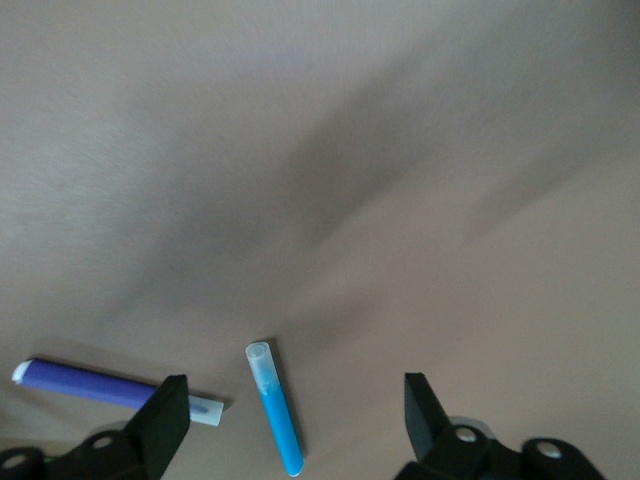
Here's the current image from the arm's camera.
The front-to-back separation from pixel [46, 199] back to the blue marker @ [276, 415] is 71mm.
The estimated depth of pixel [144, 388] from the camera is 268mm.
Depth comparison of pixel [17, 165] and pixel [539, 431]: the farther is pixel [539, 431].
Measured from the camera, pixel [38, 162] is 191mm away.
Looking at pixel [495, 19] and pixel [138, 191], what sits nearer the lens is pixel [495, 19].
